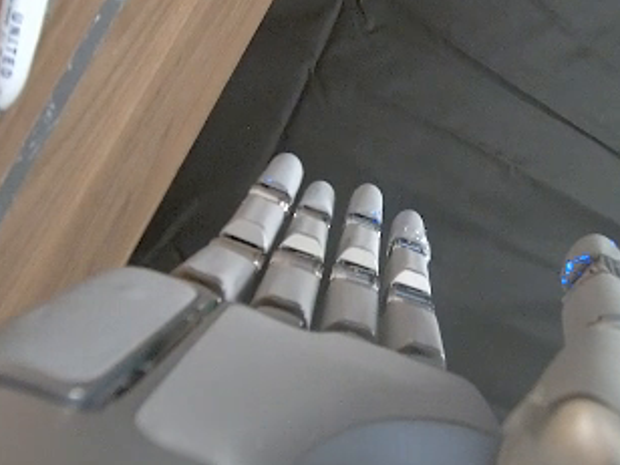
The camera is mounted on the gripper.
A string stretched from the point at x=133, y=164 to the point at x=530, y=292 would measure 19.4 inches.
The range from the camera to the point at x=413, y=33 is 21.8 inches.
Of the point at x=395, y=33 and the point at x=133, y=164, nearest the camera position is the point at x=133, y=164.
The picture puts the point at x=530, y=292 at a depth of 22.4 inches.
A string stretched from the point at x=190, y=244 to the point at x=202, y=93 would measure 6.7 inches.
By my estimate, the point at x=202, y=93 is 20.1 inches from the camera.
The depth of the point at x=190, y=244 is 22.9 inches.
